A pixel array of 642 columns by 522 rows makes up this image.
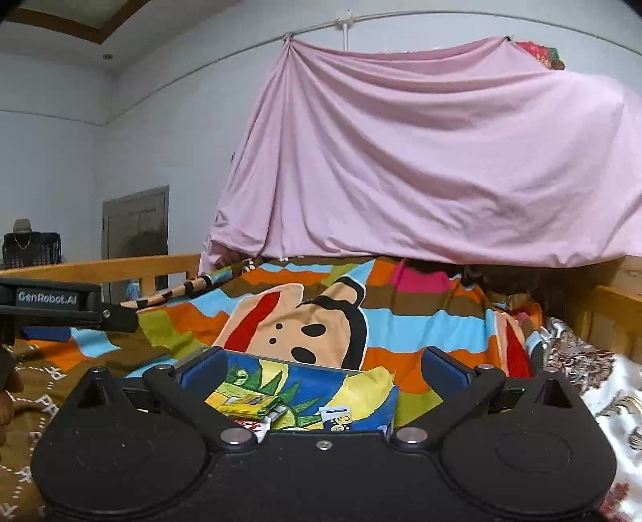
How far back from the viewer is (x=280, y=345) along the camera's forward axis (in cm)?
54.1

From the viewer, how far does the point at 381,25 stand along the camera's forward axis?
947mm

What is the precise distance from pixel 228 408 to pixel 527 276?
74.3 cm

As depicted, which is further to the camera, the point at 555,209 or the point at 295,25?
the point at 295,25

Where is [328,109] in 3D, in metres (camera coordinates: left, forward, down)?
(-0.016, 0.899, -0.563)

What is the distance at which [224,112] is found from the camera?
1.28 meters

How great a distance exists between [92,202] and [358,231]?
235.8 cm

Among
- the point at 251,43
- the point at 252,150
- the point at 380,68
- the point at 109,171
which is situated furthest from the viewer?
the point at 109,171

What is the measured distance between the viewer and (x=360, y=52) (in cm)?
100.5

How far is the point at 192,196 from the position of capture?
4.594 ft

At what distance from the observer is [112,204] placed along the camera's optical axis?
1769 millimetres

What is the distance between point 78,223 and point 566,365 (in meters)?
2.82

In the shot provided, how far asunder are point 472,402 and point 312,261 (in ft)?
2.36

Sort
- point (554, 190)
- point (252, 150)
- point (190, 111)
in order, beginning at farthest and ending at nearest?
point (190, 111), point (252, 150), point (554, 190)

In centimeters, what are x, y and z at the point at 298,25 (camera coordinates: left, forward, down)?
(12.2, 108.1, -122.5)

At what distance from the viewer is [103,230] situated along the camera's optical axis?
1.85 metres

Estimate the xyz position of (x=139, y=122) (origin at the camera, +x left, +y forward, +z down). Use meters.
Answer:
(1.297, 1.606, -1.084)

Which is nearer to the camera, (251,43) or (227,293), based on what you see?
(227,293)

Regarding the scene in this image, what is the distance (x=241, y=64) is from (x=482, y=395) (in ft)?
5.51

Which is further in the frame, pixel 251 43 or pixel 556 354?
pixel 251 43

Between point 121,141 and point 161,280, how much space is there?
1.68 metres

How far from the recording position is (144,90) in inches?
62.34

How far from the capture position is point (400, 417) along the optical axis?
36.7 cm
